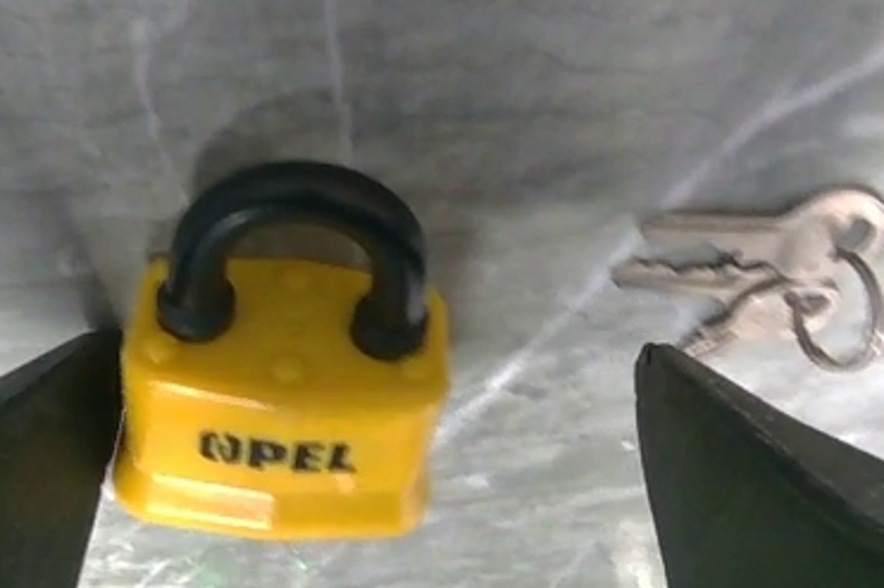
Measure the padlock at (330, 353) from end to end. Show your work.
Actual span ≈ 4.4 cm
Endpoints: (128, 337), (446, 363)
Span in the image = √((446 − 128)² + (363 − 337)²) = 319 px
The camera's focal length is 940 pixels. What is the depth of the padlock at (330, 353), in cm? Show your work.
Distance = focal length × actual span / span in the image = 940 × 4.4 / 319 = 13.0 cm
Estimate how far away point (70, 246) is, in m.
0.131
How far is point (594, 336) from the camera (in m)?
0.167
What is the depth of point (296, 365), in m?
0.127
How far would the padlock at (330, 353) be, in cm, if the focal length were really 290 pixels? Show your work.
Distance = focal length × actual span / span in the image = 290 × 4.4 / 319 = 4.0 cm
